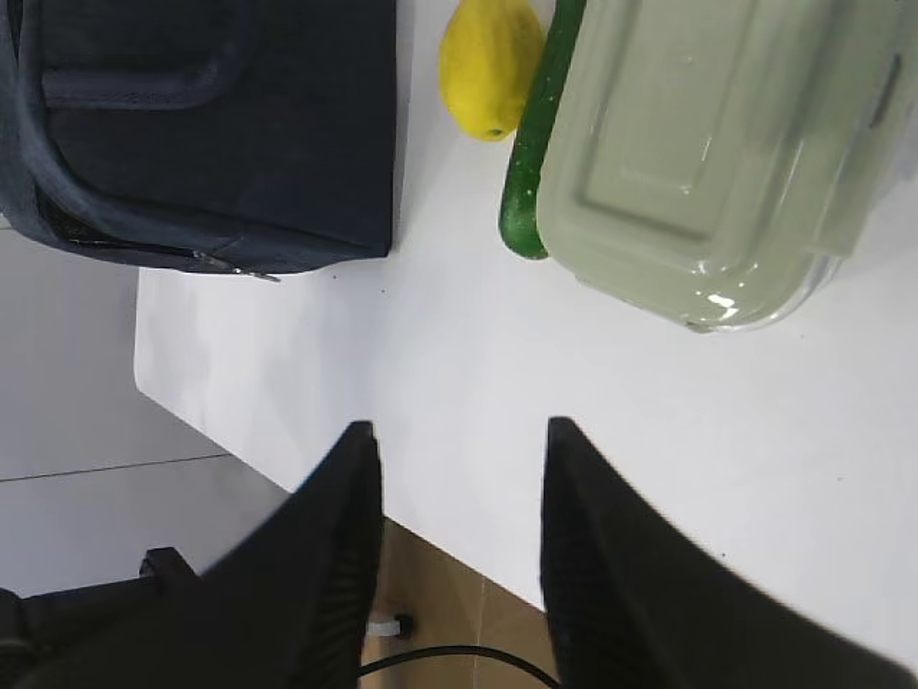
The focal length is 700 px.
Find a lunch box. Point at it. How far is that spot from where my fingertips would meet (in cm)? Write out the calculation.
Where the fingertips would meet: pixel (455, 466), depth ≈ 12.1 cm
Lunch box: pixel (702, 145), depth ≈ 20.1 cm
Ahead = object depth - fingertip depth = 20.1 - 12.1 = 8.0 cm
Right of the fingertips ≈ 6.9 cm
Down from the fingertips ≈ -7.5 cm
Straight-line distance = √(ahead² + right² + down²) = √(8.0² + 6.9² + (-7.5)²) = 13.0 cm
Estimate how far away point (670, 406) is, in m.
0.274
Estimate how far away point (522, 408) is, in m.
0.335
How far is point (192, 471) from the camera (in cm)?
137.1
